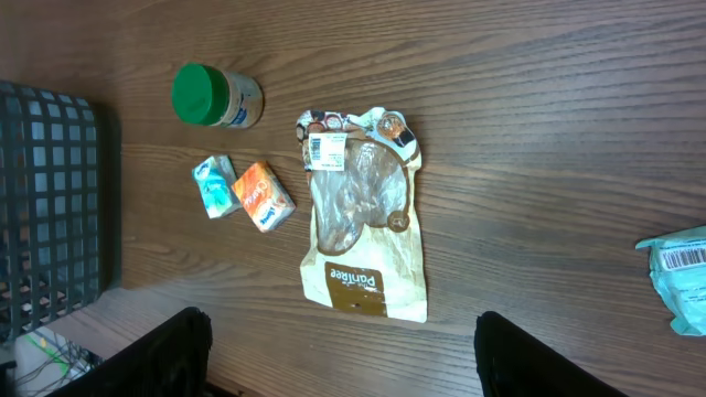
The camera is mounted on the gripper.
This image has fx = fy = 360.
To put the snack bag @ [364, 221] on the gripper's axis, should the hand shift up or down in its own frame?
down
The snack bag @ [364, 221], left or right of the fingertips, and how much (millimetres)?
right: 14 mm
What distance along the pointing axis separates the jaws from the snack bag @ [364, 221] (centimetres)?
roughly 25.5 cm
